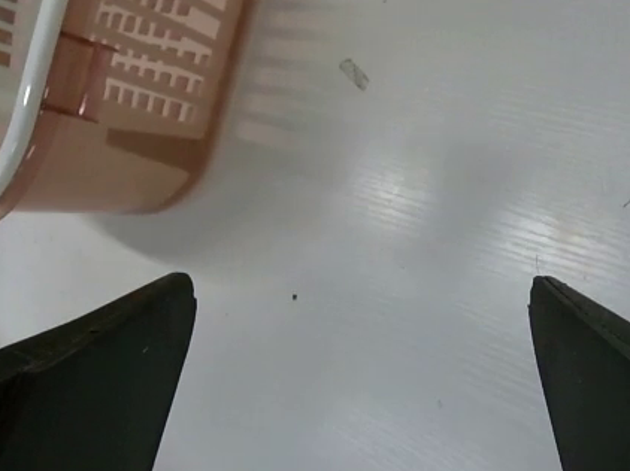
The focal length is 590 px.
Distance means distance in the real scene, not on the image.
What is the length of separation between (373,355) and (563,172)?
0.166m

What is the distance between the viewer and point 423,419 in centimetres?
35.8

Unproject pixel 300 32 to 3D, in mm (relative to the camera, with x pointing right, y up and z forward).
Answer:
(-10, 154, 442)

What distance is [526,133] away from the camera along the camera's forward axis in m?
0.332

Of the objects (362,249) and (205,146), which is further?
(205,146)

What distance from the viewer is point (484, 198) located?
13.59 inches

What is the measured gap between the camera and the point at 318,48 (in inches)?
16.96

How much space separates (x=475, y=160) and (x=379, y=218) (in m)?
0.075

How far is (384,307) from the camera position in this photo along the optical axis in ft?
1.248

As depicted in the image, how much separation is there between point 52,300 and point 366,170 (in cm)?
37.1

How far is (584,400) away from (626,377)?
0.069 ft

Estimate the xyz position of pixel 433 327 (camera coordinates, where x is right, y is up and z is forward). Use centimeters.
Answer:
(7.4, -5.7, 35.8)

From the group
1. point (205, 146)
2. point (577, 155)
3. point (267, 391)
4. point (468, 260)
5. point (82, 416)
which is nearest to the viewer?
point (82, 416)

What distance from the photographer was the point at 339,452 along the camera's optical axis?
39.3cm

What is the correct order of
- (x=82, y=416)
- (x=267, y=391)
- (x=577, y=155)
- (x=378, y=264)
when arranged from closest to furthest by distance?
(x=82, y=416) → (x=577, y=155) → (x=378, y=264) → (x=267, y=391)

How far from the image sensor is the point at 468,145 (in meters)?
0.354

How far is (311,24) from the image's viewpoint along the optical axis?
0.436 meters

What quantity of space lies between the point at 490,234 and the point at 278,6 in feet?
0.825

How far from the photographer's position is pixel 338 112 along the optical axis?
41.5 centimetres

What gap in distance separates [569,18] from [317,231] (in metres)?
0.214

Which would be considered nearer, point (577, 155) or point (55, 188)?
point (577, 155)

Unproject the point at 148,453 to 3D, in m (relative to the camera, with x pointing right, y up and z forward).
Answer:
(-0.035, -0.046, 0.129)

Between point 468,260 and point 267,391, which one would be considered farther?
point 267,391
